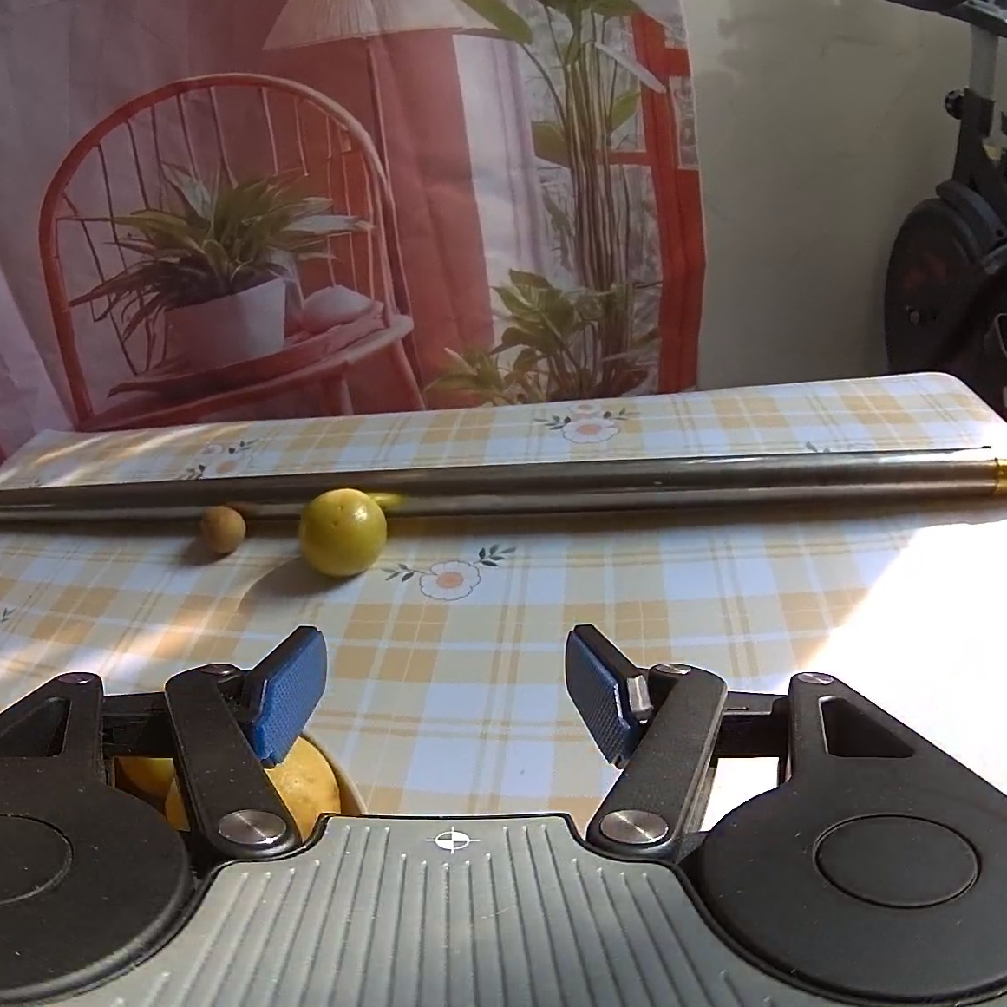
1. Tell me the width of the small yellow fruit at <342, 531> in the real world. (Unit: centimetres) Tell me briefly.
Width-wise, the small yellow fruit at <342, 531> comes in at 4.6cm.
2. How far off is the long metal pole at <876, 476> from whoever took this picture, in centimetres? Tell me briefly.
Along the camera's viewing axis, the long metal pole at <876, 476> is 30.3cm out.
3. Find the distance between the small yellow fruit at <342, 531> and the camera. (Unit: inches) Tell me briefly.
The small yellow fruit at <342, 531> lies at roughly 13.0in from the camera.
